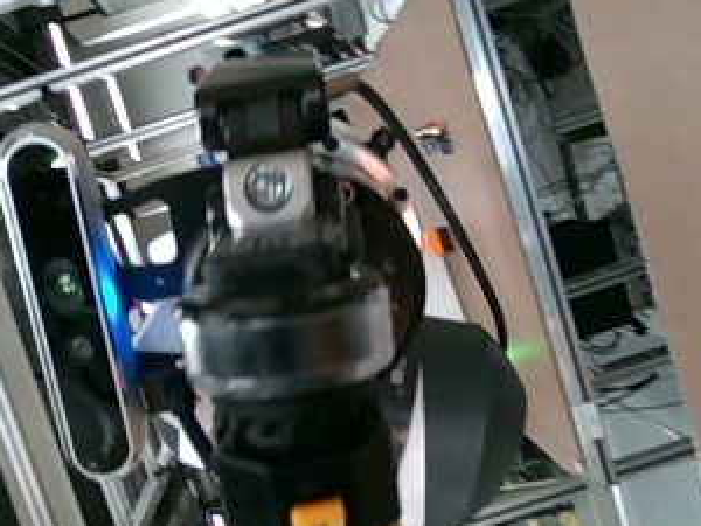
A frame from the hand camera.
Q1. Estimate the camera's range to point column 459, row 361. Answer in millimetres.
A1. Around 435 millimetres

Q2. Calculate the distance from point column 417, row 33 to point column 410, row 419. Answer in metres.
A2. Around 1.976 metres

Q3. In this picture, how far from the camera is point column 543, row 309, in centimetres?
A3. Around 190.9 centimetres

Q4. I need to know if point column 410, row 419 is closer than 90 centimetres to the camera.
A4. Yes

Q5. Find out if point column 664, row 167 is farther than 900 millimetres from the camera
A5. Yes

